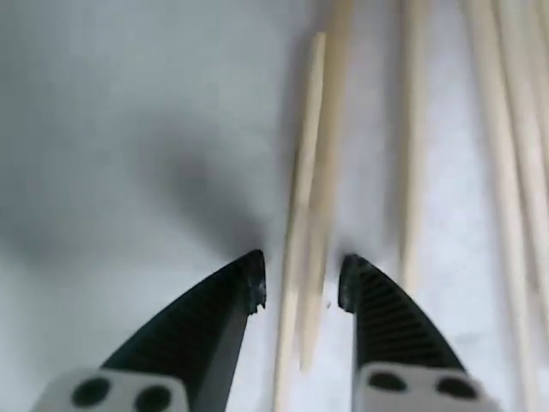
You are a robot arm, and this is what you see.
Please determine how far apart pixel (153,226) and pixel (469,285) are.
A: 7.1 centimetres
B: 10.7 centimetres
B
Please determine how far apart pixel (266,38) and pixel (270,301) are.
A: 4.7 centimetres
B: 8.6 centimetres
B
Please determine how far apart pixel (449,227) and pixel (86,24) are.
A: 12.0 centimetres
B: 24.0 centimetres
A
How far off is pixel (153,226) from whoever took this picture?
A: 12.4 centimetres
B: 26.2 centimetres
A
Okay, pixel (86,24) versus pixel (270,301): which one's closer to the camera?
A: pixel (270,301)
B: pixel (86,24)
B
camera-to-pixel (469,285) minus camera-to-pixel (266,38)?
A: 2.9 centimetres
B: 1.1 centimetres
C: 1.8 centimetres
A
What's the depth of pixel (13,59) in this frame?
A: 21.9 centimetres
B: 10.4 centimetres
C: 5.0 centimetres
B
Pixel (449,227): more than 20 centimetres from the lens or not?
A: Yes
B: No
B
